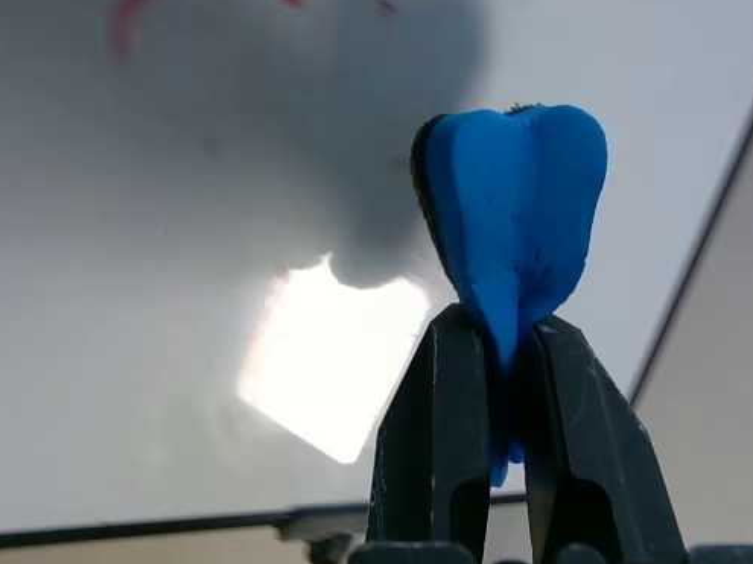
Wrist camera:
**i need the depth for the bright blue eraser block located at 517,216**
Roughly 110 millimeters.

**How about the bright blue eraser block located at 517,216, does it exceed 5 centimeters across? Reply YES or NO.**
NO

